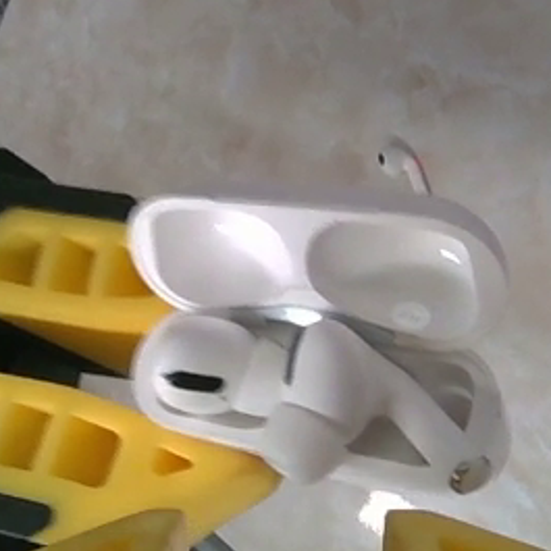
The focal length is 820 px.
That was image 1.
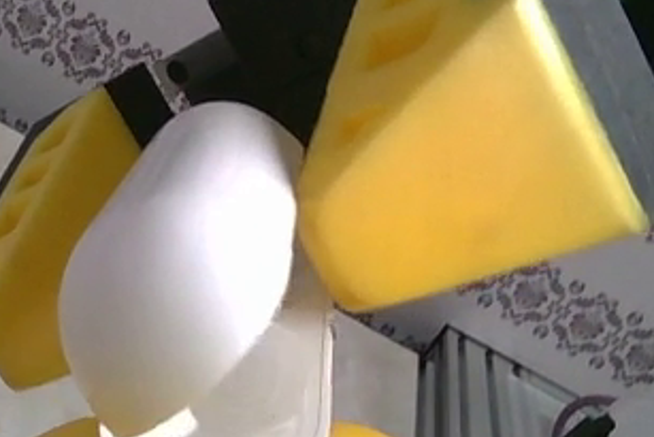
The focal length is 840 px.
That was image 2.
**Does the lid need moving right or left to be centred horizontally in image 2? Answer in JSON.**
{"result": "right"}

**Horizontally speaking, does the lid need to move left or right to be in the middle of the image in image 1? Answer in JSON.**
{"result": "left"}

